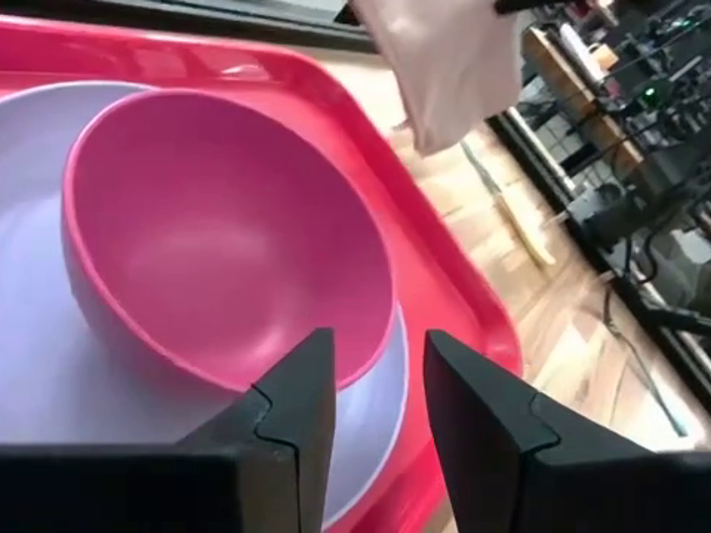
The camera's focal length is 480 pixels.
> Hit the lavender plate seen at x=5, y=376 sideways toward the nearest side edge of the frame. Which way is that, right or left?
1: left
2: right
1
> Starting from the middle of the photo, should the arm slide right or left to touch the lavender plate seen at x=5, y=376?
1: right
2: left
2
